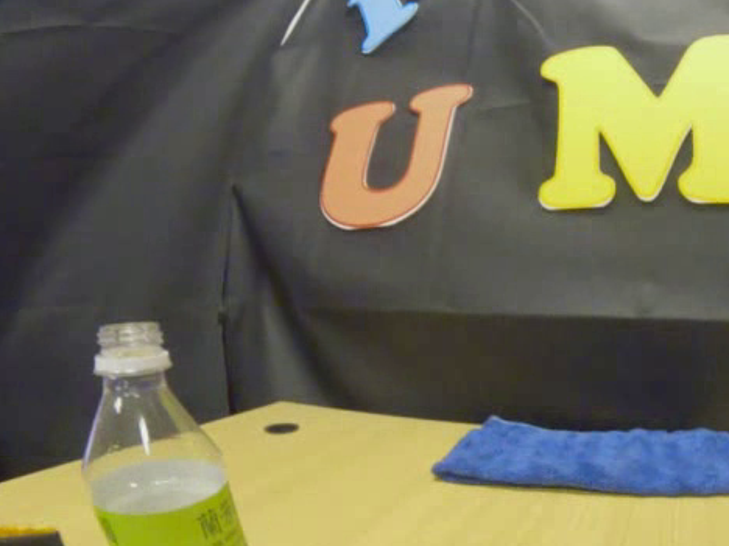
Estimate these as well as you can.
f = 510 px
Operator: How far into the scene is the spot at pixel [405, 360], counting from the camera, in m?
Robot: around 0.791 m
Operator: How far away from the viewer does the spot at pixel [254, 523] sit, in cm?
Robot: around 40.7 cm
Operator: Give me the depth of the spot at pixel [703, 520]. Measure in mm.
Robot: around 292 mm
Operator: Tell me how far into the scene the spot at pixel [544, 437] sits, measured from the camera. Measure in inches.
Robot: around 21.3 in
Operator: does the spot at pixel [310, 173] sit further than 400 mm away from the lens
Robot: yes
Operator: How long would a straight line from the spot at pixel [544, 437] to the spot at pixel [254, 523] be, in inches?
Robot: around 14.3 in
